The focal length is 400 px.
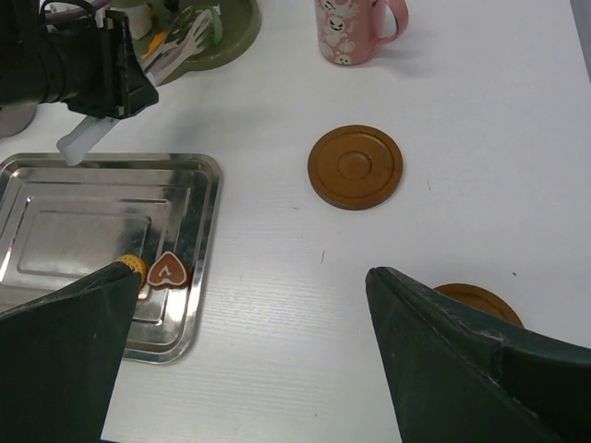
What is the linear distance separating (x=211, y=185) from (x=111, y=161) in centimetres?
15.4

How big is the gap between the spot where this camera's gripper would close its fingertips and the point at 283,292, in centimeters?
29.7

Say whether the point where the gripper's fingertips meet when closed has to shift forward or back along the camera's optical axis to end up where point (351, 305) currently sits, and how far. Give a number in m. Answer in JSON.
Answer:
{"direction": "forward", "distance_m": 0.278}

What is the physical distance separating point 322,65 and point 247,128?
0.14 metres

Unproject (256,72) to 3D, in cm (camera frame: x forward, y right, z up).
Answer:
(55.9, -5.7, 21.1)

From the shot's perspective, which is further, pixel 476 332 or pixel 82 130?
pixel 82 130

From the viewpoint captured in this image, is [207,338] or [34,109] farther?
[34,109]

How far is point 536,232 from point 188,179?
397 millimetres

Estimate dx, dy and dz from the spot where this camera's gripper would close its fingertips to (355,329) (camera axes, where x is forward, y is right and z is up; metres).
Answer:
(0.268, 0.078, -0.093)

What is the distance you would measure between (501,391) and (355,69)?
52.3cm

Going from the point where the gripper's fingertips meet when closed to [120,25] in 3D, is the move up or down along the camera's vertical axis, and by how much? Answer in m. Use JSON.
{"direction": "up", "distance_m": 0.200}

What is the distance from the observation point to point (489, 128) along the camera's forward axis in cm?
48.5

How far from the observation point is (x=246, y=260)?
1.499 ft

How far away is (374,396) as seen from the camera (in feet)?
1.29

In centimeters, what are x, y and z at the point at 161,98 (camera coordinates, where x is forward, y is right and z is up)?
(56.3, -19.6, 18.0)

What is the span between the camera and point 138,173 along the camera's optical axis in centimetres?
51.5

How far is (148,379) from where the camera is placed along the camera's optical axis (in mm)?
418

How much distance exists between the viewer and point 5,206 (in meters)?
0.52

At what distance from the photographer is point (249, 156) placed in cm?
50.9

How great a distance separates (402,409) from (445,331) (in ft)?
0.13

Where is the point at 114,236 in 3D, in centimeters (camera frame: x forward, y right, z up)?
(48.5, -22.9, -1.9)

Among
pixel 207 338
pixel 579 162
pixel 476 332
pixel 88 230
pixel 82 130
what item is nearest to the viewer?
pixel 476 332

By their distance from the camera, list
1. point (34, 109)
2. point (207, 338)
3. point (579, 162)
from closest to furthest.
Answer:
1. point (207, 338)
2. point (579, 162)
3. point (34, 109)

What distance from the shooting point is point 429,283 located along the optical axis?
0.43m

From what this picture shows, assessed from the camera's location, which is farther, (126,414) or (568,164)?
(568,164)

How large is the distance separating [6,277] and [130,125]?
0.859ft

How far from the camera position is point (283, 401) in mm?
398
